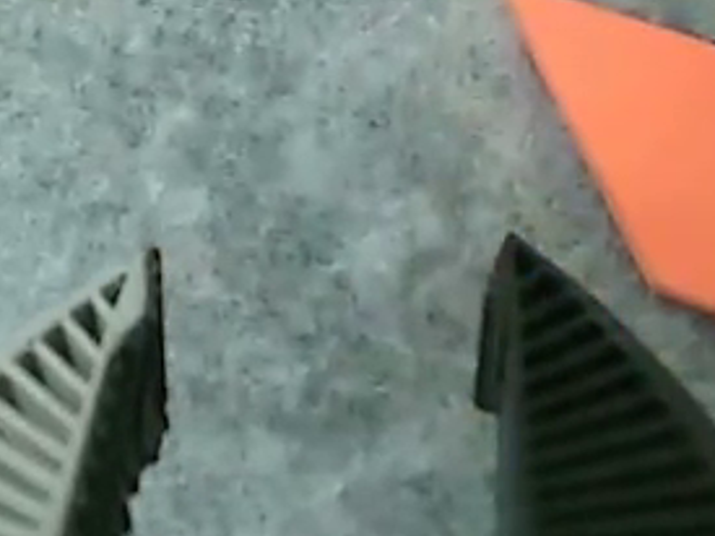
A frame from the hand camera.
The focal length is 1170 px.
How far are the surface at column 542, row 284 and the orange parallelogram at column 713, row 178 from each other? 51 mm.
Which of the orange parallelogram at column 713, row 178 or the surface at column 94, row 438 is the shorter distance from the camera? The surface at column 94, row 438.
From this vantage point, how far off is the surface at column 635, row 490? 97 mm.
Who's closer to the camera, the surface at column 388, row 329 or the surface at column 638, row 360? The surface at column 638, row 360.
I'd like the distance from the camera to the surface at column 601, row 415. 106 mm.
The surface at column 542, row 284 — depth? 125 mm.
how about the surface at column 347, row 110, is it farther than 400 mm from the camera No.
